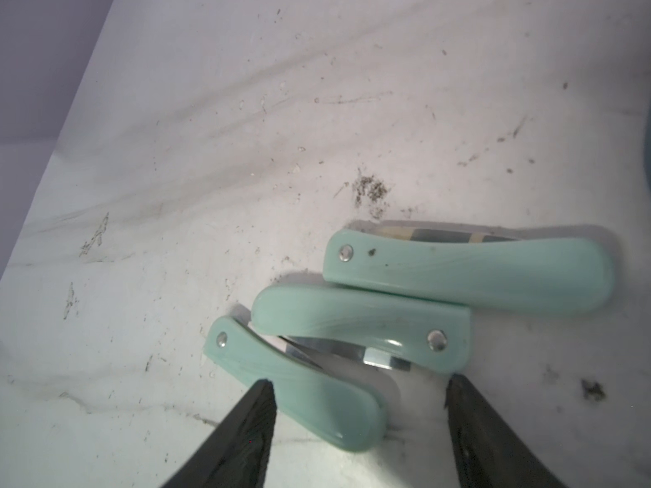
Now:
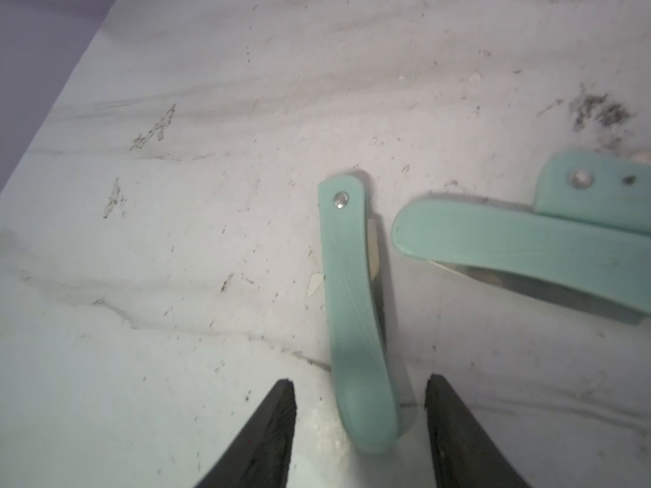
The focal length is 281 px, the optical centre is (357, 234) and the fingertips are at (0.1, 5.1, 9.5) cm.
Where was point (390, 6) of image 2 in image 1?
[243, 115]
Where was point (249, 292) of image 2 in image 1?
[163, 369]
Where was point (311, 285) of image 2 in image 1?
[202, 357]
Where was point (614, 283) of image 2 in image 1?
[386, 340]
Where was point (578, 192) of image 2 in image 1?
[345, 264]
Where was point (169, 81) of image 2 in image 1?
[104, 192]
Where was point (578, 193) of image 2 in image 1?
[344, 265]
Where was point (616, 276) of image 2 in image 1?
[386, 335]
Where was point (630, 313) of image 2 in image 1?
[402, 362]
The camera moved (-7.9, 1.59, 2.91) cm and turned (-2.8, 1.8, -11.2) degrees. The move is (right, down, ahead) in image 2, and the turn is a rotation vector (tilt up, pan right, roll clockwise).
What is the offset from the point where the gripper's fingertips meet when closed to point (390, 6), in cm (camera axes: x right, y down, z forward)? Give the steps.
Match in image 1: (243, 115)
Lens distortion: small
With the camera's turn undone = (243, 115) rotated by (2.8, -1.8, 11.2) degrees = (257, 75)
Parallax in x = 257 - 390 = -133 px
Pixels from centre = 257 - 357 = -100 px
Depth = (focal length * move right - pixels from centre * move ahead) / parallax = (281 * (-7.9) - (-100) * 2.91) / (-133) = (-2219.9 - (-291)) / (-133) = -1928.9 / (-133) = 14.5 cm
Right of the camera: about 1.7 cm
Down from the camera: about -11.0 cm
From the fingertips = (right, down, depth) - fingertips = (1.7, -11.0, 14.5) - (0.1, 5.1, 9.5) = (1.6, -16.1, 5.0) cm
If I closed now, would that point be between the fingertips? no
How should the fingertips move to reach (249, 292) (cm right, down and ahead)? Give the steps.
Match in image 1: (163, 369)
Lens distortion: small
With the camera's turn undone = (163, 369) rotated by (2.8, -1.8, 11.2) degrees = (132, 315)
Parallax in x = 132 - 249 = -117 px
Pixels from centre = 132 - 357 = -225 px
Depth = (focal length * move right - pixels from centre * move ahead) / parallax = (281 * (-7.9) - (-225) * 2.91) / (-117) = (-2219.9 - (-654.75)) / (-117) = -1565.15 / (-117) = 13.4 cm
Right of the camera = (x - centre x) * depth / focal length = (249 - 357) * 13.4 / 281 = -5.2 cm
Down from the camera = (y - centre y) * depth / focal length = (292 - 234) * 13.4 / 281 = 2.8 cm
From the fingertips = (right, down, depth) - fingertips = (-5.2, 2.8, 13.4) - (0.1, 5.1, 9.5) = (-5.3, -2.3, 3.9) cm
If I closed now, would that point be between the fingertips? no
